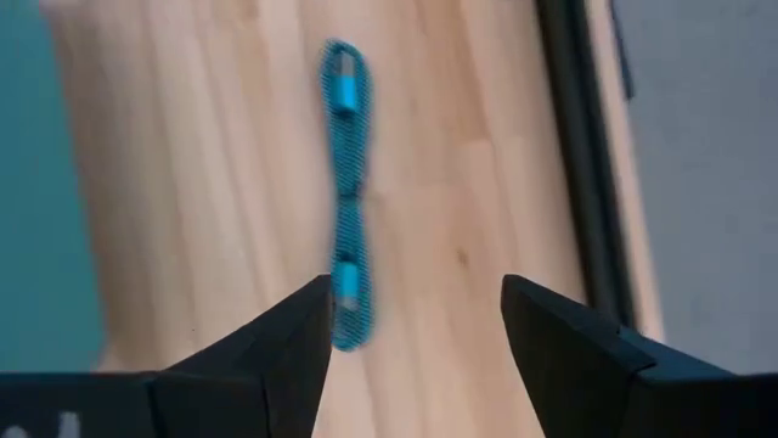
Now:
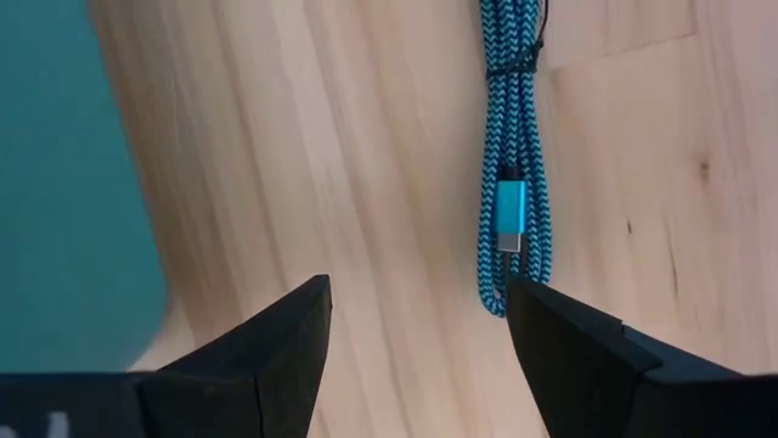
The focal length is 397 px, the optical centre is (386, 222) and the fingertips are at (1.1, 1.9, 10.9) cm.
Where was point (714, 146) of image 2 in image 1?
[470, 245]
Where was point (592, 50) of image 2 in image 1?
[400, 184]
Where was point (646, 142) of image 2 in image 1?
[431, 241]
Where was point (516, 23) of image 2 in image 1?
[354, 168]
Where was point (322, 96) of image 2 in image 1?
[233, 200]
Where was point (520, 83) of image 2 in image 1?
[356, 203]
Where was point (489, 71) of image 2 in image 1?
[339, 193]
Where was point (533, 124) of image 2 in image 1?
[363, 228]
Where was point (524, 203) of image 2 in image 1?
[357, 279]
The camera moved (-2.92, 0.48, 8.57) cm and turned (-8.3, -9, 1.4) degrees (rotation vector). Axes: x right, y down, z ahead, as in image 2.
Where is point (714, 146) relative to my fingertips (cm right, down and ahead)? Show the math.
Match in image 1: (470, 245)
Lens distortion: small
Corrected for the turn = (470, 245) rotated by (8.3, 9, -1.4) degrees = (538, 184)
Disparity in x = 538 − 714 = -176 px
Pixels from centre = 538 − 386 = 152 px
Depth = (focal length × move right − pixels from centre × move ahead) ÷ disparity = (397 × (-2.92) − 152 × 8.57) ÷ (-176) = (-1159.24 − 1302.64) ÷ (-176) = -2461.88 ÷ (-176) = 14.0 cm
Right of the camera = (x − centre x) × depth ÷ focal length = (714 − 386) × 14.0 ÷ 397 = 11.6 cm
Down from the camera = (y − centre y) × depth ÷ focal length = (146 − 222) × 14.0 ÷ 397 = -2.7 cm
From the fingertips = (right, down, depth) − fingertips = (11.6, -2.7, 14.0) − (1.1, 1.9, 10.9) = (10.5, -4.6, 3.1) cm
Is that point where the fingertips would close? no
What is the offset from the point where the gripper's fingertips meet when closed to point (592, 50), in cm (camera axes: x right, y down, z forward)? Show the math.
Match in image 1: (400, 184)
Lens distortion: small
Corrected for the turn = (400, 184) rotated by (8.3, 9, -1.4) degrees = (463, 122)
Disparity in x = 463 − 592 = -129 px
Pixels from centre = 463 − 386 = 77 px
Depth = (focal length × move right − pixels from centre × move ahead) ÷ disparity = (397 × (-2.92) − 77 × 8.57) ÷ (-129) = (-1159.24 − 659.89) ÷ (-129) = -1819.13 ÷ (-129) = 14.1 cm
Right of the camera = (x − centre x) × depth ÷ focal length = (592 − 386) × 14.1 ÷ 397 = 7.3 cm
Down from the camera = (y − centre y) × depth ÷ focal length = (50 − 222) × 14.1 ÷ 397 = -6.1 cm
From the fingertips = (right, down, depth) − fingertips = (7.3, -6.1, 14.1) − (1.1, 1.9, 10.9) = (6.2, -8.0, 3.2) cm
Is that point where the fingertips would close? no
